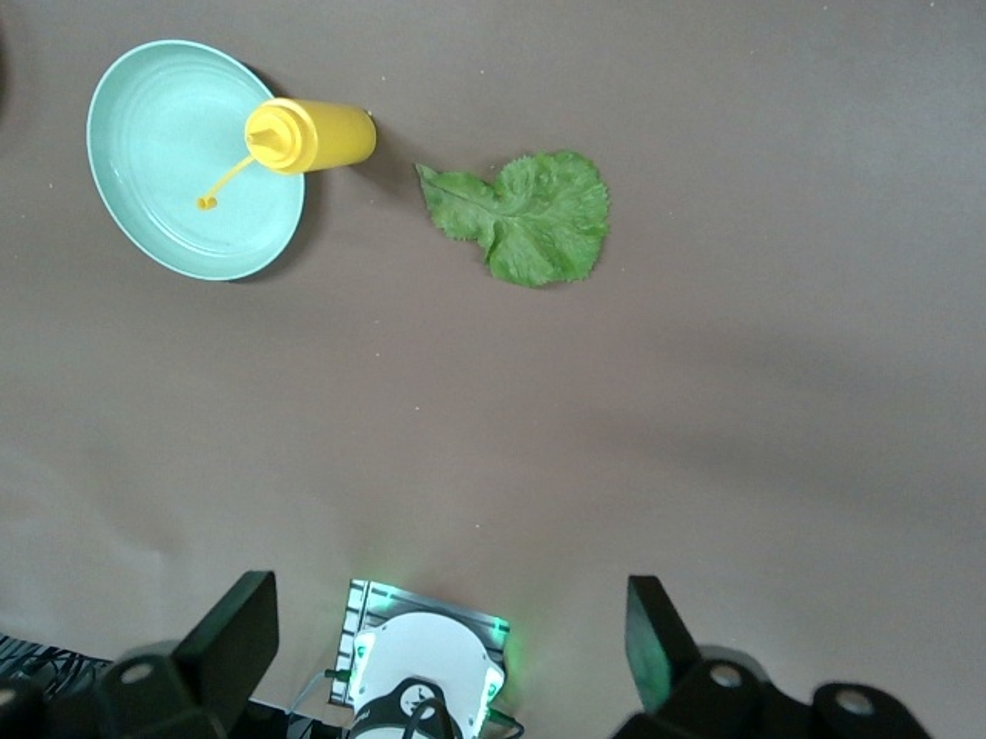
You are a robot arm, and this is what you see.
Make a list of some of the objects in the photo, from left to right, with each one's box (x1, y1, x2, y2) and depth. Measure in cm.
1. turquoise plate: [86, 40, 304, 280], 52.1 cm
2. yellow squeeze bottle: [245, 99, 376, 174], 37.3 cm
3. green leaf: [418, 151, 609, 286], 50.9 cm

